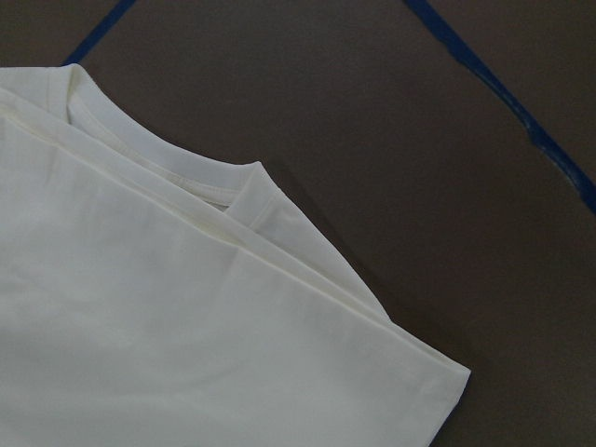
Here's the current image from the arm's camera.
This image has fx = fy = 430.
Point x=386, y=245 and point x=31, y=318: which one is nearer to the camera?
Point x=386, y=245
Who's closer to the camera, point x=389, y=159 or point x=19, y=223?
Point x=389, y=159
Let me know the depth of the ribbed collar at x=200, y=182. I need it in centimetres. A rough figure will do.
Roughly 29 cm
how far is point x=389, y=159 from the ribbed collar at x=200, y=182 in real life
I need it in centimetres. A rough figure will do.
Roughly 13 cm
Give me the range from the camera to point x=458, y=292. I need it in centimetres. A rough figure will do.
Roughly 25 cm
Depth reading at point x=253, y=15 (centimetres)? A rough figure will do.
Roughly 29 cm
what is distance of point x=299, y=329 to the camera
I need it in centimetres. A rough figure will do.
Roughly 28 cm
